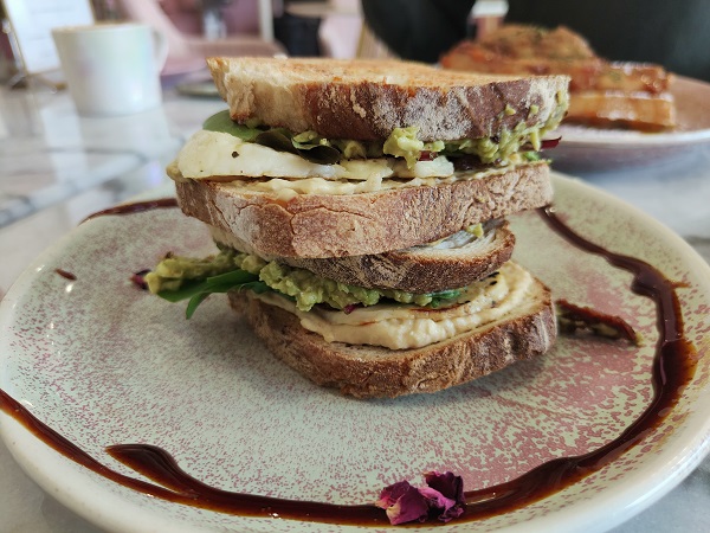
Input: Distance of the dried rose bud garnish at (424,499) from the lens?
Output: about 22.7 cm
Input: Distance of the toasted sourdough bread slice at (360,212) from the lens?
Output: about 26.8 cm
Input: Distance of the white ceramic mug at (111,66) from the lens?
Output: about 57.7 cm
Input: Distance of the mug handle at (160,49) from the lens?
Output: about 63.3 cm
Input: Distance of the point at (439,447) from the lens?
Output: about 25.7 cm
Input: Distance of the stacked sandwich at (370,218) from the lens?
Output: about 27.0 cm
